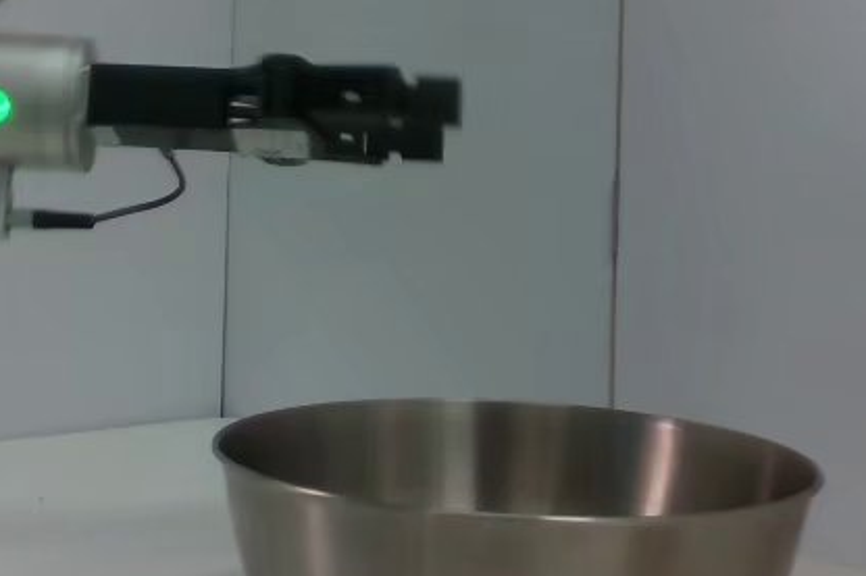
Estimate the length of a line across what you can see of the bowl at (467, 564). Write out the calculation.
Actual span ≈ 18.2 cm
Edges: (244, 564), (792, 564)
Span in the image = 792 - 244 = 548 px
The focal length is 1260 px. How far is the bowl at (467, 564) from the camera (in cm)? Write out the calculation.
Depth = focal length * actual span / span in the image = 1260 * 18.2 / 548 = 41.8 cm
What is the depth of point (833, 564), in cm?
67.1
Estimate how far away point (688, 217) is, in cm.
74.0
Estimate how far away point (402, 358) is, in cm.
92.3
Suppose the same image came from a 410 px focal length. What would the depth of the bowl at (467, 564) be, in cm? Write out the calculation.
Depth = focal length * actual span / span in the image = 410 * 18.2 / 548 = 13.6 cm
